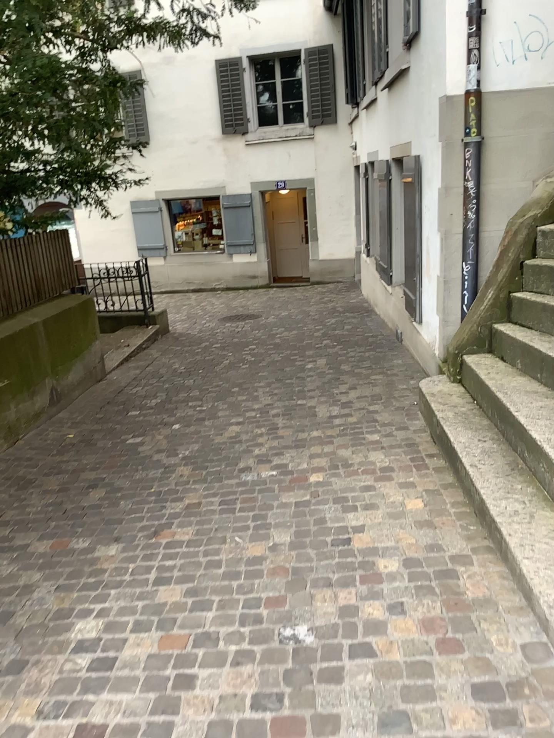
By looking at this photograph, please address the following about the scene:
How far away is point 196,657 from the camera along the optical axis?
2156 millimetres

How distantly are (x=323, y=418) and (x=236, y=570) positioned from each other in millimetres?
1988

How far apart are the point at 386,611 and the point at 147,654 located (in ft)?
2.91

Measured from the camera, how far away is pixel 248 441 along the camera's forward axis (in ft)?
13.9

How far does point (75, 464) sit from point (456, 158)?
337 centimetres

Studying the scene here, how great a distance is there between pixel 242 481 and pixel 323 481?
480mm

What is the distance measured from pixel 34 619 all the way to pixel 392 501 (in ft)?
5.66

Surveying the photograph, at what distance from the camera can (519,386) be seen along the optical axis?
3.49m

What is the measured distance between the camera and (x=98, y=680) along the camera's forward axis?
2102 mm

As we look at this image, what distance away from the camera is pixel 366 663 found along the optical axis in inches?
80.1

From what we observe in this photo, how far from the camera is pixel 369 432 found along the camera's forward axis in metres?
4.12

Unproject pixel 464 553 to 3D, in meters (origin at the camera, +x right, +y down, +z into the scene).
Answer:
(0.80, 0.81, 2.59)

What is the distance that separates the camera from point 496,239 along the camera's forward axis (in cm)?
443

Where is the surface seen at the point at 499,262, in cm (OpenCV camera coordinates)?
(152, -67, 416)

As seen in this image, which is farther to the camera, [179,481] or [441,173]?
[441,173]

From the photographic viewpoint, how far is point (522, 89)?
13.7 feet

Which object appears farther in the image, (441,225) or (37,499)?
(441,225)

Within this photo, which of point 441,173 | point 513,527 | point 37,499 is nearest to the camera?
point 513,527

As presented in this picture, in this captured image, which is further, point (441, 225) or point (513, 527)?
point (441, 225)

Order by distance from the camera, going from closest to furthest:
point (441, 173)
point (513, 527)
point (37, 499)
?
point (513, 527)
point (37, 499)
point (441, 173)

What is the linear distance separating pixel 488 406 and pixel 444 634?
5.88ft

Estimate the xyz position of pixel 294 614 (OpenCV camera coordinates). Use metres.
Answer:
(0.07, 0.96, 2.33)

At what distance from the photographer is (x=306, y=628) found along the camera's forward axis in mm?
2240
